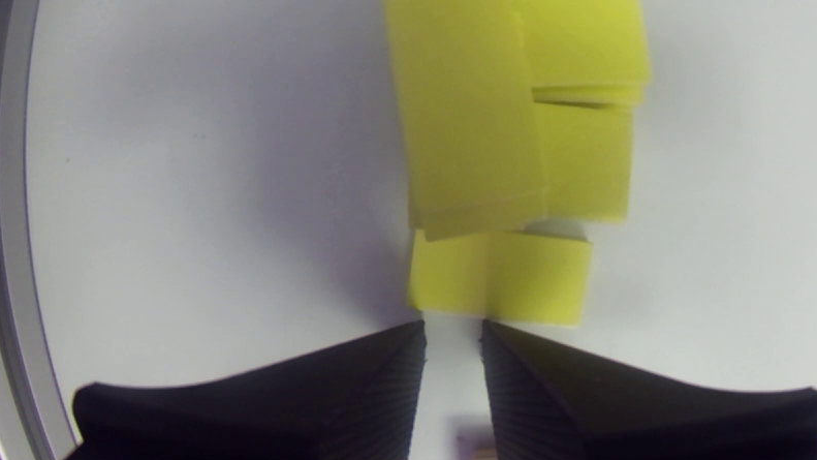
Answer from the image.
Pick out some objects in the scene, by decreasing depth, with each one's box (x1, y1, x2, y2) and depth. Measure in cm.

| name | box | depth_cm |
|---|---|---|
| yellow block | [409, 233, 592, 326] | 10.8 |
| yellow block | [533, 85, 645, 108] | 9.2 |
| yellow block | [535, 104, 632, 221] | 9.0 |

